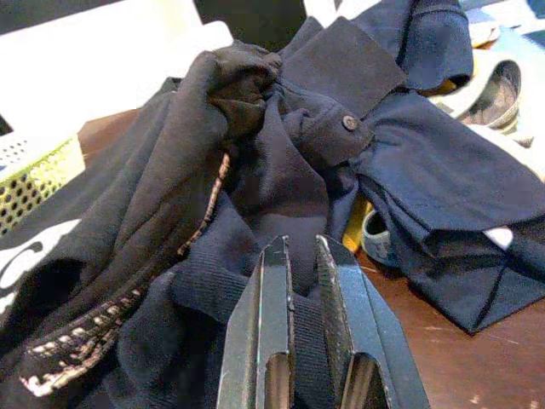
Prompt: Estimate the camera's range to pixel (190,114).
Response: 14.2 centimeters.

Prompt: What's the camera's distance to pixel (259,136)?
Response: 17.5 centimeters.

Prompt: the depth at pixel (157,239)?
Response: 11.5 centimeters.

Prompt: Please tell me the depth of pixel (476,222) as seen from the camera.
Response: 14.5 centimeters.

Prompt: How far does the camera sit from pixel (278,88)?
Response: 20.8 centimeters.

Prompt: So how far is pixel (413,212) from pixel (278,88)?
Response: 10.8 centimeters.

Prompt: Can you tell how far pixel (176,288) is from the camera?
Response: 11.3 centimeters.

